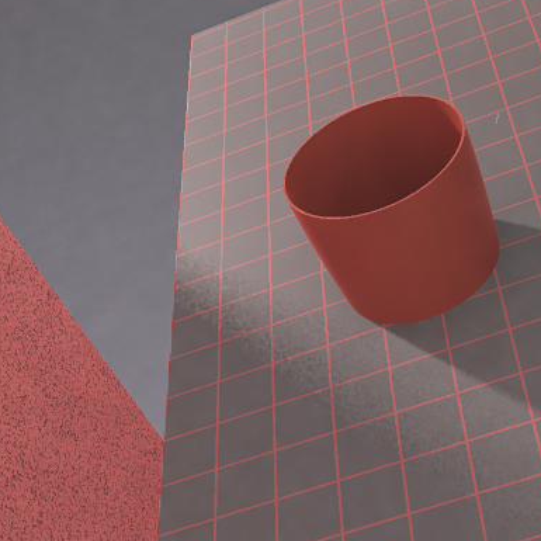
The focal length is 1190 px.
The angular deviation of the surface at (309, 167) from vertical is 1°.
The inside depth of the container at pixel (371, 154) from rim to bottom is 6 cm.
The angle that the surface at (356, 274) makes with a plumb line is 4°.
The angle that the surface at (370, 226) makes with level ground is 89°.
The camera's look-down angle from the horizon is 35°.
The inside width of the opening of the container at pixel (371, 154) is 8 cm.
